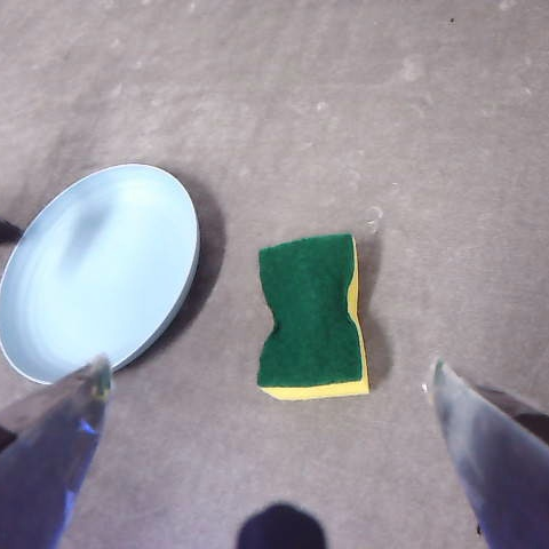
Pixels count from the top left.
Give me the position of the sponge, taking the gripper's closed fingertip point as the reference, in m along the camera axes (x right, y down, z forward).
(0.025, 0.023, 0.178)
